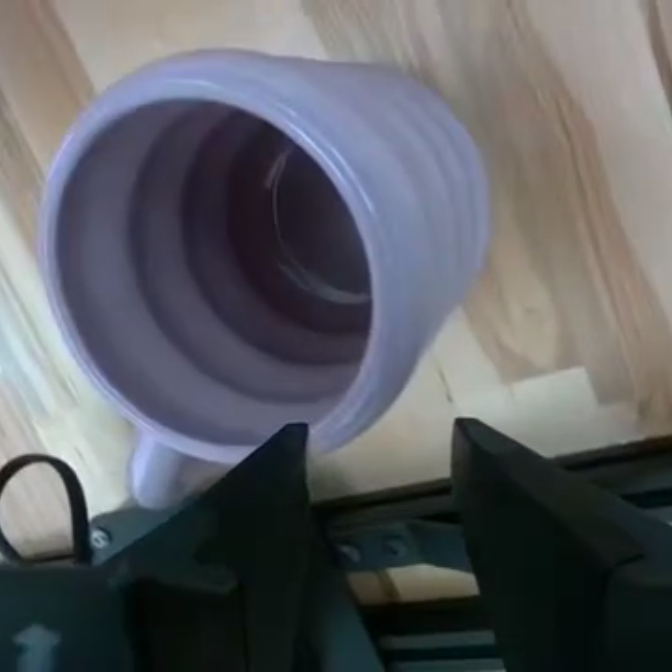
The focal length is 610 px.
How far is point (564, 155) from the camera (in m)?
0.179
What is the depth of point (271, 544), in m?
0.069
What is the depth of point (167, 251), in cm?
16.3
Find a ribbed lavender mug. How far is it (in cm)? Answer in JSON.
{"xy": [267, 198], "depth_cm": 20.5}
